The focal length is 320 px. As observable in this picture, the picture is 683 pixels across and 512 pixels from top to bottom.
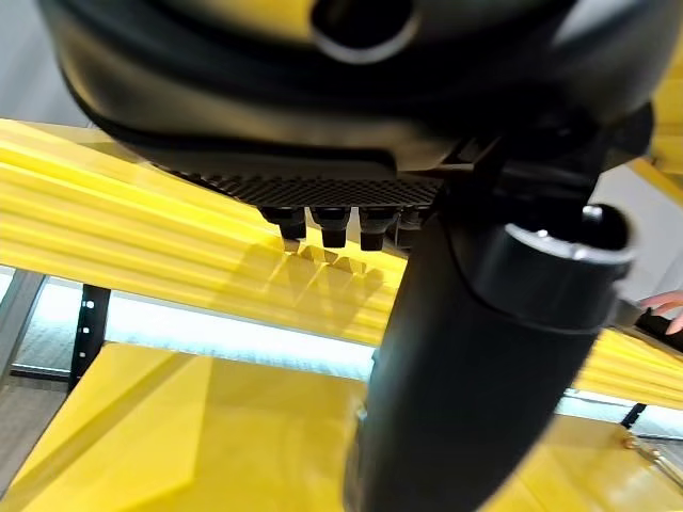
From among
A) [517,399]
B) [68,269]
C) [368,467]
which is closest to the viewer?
[517,399]

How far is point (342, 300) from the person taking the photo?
208 millimetres

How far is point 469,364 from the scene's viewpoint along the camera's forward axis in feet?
0.209

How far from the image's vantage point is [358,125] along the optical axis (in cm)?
5.1

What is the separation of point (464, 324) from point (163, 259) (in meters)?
0.159

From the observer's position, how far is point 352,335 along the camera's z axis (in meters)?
0.222

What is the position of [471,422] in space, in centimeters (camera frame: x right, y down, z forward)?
(2.4, 3.2, 6.8)

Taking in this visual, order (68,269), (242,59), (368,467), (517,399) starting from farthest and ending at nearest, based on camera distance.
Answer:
(68,269) → (368,467) → (517,399) → (242,59)

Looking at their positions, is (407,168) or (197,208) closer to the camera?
(407,168)

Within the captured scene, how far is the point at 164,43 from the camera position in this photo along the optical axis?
0.138ft

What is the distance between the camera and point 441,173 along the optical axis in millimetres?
65

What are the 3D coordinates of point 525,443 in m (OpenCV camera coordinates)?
(0.036, 0.037, 0.069)

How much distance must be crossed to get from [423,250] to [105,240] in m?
0.160

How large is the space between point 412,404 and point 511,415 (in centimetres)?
2.0

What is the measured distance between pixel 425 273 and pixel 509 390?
0.093ft

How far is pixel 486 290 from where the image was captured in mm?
58

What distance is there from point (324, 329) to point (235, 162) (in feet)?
0.535

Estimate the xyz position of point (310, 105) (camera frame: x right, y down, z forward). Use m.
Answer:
(-0.007, -0.024, 0.048)

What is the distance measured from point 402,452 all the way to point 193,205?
15.8 centimetres

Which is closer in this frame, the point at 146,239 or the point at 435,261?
the point at 435,261

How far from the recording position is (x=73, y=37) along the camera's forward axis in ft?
0.136

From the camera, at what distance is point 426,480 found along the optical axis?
0.076m
